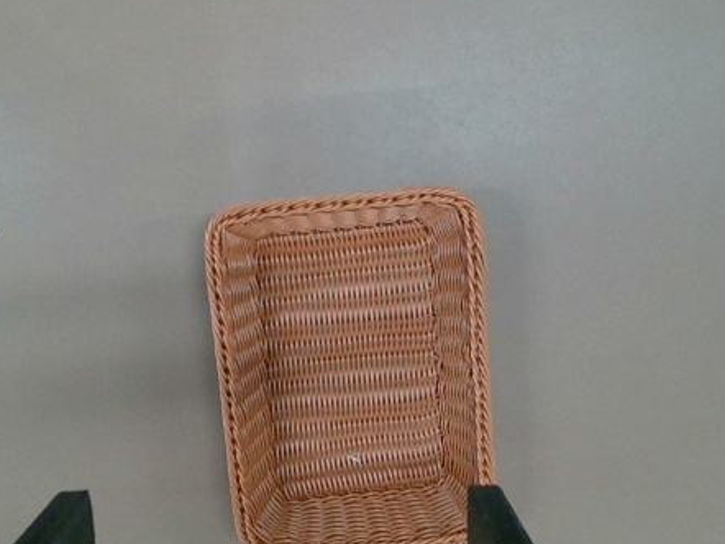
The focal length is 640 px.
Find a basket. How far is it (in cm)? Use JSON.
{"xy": [346, 297], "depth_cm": 62.1}
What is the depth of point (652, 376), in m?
0.623
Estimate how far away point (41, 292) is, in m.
0.638
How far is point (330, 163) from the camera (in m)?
0.608
